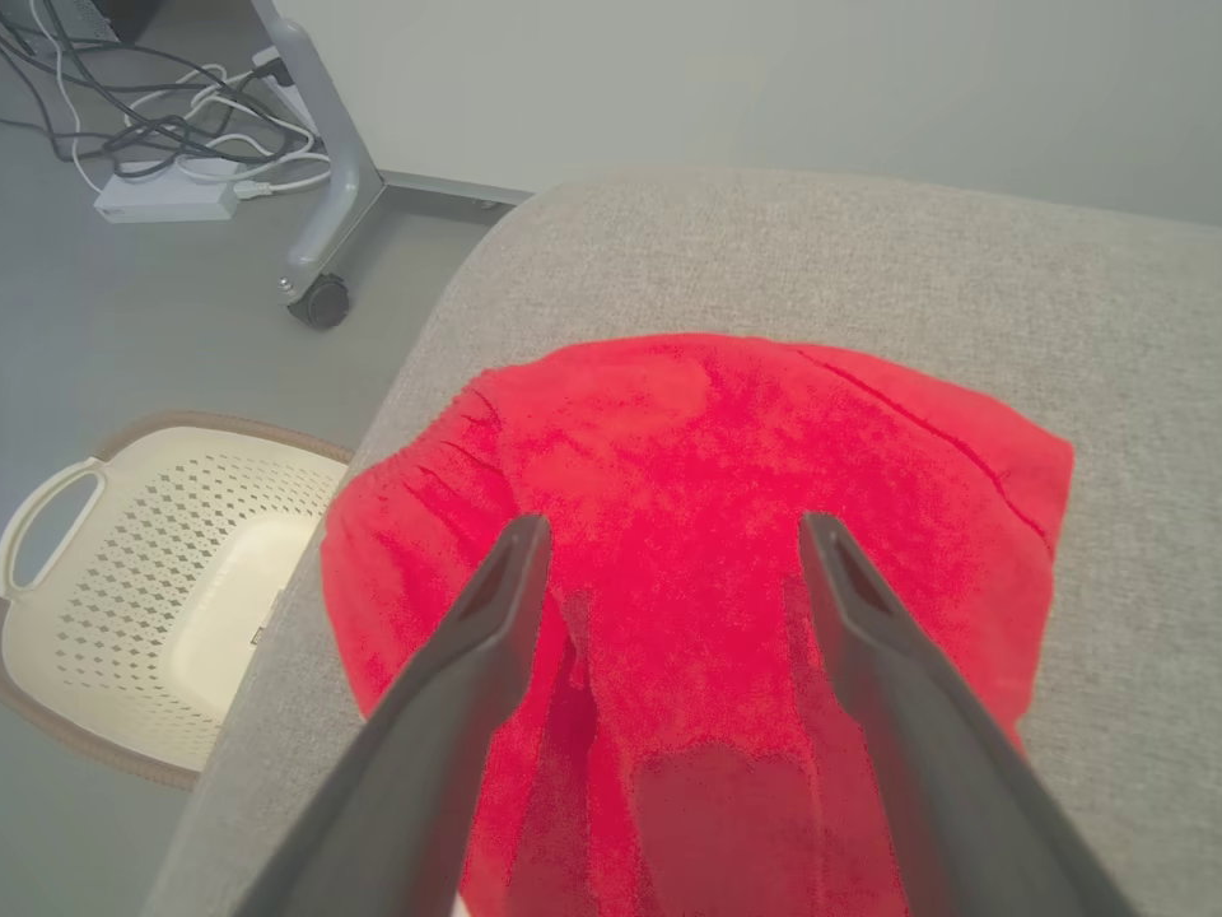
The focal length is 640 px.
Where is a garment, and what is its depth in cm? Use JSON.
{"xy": [676, 804], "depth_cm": 11.3}
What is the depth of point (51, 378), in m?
0.69
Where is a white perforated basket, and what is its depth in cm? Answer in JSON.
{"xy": [121, 638], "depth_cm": 48.9}
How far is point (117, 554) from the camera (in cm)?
48.9
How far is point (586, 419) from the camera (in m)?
0.15
